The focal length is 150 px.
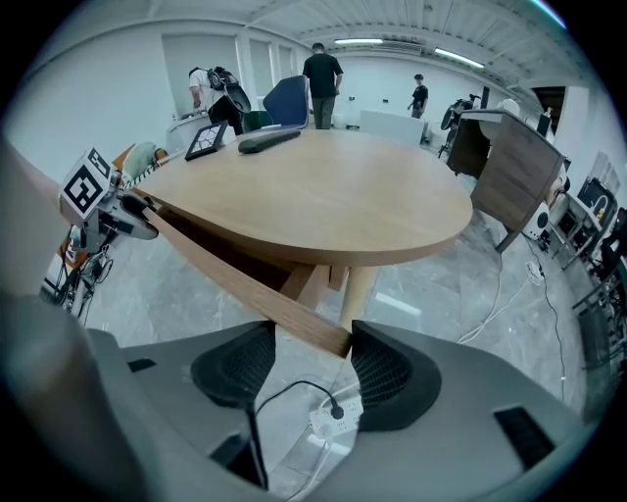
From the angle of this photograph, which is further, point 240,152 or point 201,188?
point 240,152

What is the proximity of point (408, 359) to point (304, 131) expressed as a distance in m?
0.549

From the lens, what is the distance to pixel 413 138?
48.98 inches

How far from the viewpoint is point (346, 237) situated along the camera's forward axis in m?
0.084

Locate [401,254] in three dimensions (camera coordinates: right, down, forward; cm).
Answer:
(5.2, 0.4, 7.9)

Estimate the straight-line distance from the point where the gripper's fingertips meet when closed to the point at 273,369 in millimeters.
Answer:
424

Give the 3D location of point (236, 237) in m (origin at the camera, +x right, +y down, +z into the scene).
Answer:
(-0.053, -0.007, 0.095)

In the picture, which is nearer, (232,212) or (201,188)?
(232,212)

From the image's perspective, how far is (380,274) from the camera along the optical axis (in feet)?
1.876

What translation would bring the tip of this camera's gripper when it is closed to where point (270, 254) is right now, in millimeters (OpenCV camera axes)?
(-23, -49, -3)

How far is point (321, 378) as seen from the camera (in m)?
0.346

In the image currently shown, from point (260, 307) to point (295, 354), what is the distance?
1.393 ft

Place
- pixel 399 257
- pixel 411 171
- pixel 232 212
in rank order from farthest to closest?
pixel 411 171
pixel 232 212
pixel 399 257

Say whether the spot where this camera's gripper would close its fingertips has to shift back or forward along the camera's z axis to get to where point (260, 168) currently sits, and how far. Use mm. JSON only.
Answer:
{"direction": "forward", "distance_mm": 66}

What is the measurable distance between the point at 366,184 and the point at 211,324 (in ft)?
2.109

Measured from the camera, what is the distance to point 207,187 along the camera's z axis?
15.0 cm

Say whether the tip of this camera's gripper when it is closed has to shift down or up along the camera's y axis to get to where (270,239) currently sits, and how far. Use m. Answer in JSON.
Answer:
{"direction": "up", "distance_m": 0.058}

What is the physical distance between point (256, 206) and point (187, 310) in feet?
2.202

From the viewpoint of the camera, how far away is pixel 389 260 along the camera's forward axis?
8.2cm

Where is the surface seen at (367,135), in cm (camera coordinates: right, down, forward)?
(15.5, -31.9, 34.4)

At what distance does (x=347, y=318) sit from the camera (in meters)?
0.281

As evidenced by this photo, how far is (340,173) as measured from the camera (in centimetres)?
14.7

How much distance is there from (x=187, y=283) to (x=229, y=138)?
64.4cm

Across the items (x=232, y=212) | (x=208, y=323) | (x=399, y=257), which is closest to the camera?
(x=399, y=257)

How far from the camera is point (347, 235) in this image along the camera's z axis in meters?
0.085

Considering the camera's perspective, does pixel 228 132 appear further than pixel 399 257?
Yes

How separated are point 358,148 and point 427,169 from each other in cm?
12.1
